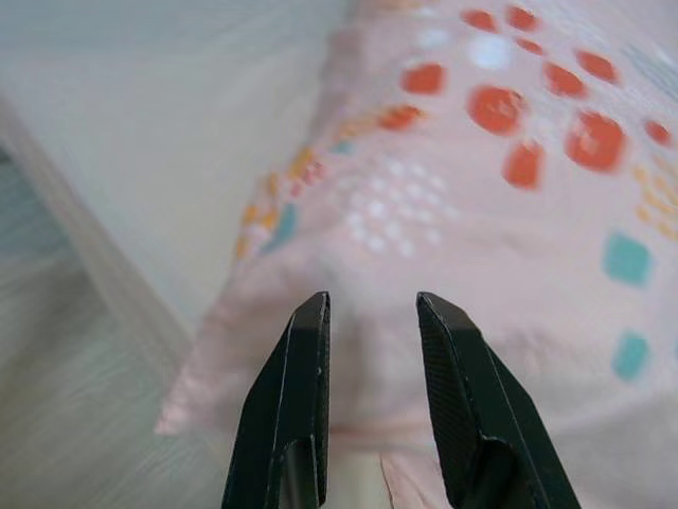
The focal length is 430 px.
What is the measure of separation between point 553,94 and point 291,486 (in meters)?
0.242

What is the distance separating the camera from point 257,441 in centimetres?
6.8

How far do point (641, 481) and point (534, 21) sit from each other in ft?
0.894

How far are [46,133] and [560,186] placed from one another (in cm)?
45.5

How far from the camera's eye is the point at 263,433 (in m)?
0.070

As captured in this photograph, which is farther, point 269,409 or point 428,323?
point 428,323

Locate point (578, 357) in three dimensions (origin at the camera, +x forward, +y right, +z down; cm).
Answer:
(19.3, 10.9, 4.8)

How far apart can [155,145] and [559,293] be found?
373 millimetres

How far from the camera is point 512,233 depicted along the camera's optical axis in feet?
0.670

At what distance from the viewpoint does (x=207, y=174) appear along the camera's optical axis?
0.399 metres

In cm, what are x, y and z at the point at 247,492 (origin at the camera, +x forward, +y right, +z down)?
(6.2, -1.3, 3.5)

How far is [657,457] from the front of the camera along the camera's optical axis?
210 millimetres

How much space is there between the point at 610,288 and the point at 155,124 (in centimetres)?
41.0

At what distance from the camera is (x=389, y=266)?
0.200 m

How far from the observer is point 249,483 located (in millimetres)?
63

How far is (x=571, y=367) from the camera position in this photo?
7.62 inches

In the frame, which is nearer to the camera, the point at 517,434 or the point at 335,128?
the point at 517,434

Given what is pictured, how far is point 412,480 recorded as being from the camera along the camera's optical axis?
0.282m

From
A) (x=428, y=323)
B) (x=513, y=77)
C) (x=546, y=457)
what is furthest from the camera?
(x=513, y=77)

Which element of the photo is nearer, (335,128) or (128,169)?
(335,128)

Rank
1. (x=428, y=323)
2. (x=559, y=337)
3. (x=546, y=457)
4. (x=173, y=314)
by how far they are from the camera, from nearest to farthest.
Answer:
(x=546, y=457) < (x=428, y=323) < (x=559, y=337) < (x=173, y=314)

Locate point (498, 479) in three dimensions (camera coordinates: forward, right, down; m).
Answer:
(0.072, 0.027, 0.038)

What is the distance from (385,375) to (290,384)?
13.3cm
